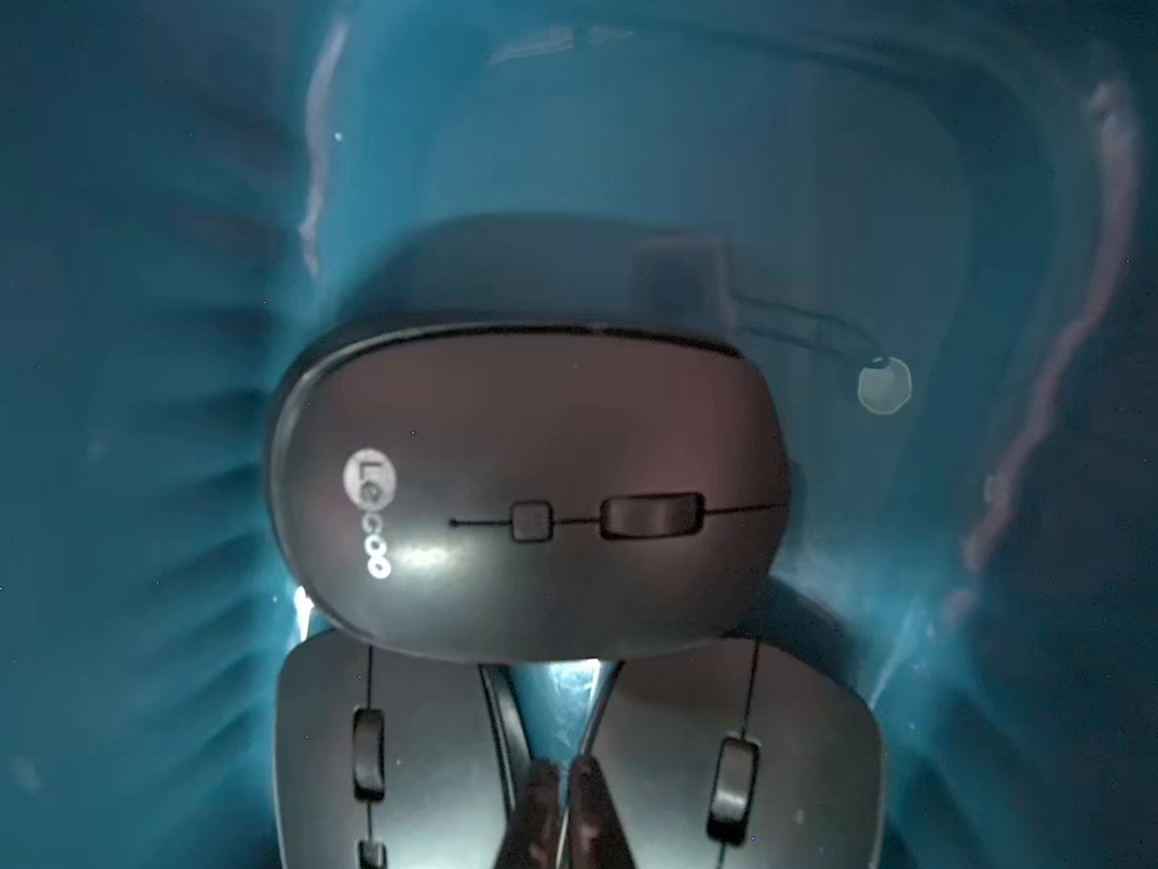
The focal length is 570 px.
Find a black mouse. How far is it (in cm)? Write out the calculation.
Location: (526, 490)
Edge pixels: (267, 492), (788, 492)
Size in the image = 788 − 267 = 521 px
True size ≈ 8.9 cm
Distance from the camera = focal length × true size / size in the image = 570 × 8.9 / 521 = 9.7 cm
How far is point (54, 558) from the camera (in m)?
0.089
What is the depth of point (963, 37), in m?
0.087
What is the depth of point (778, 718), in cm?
10.2
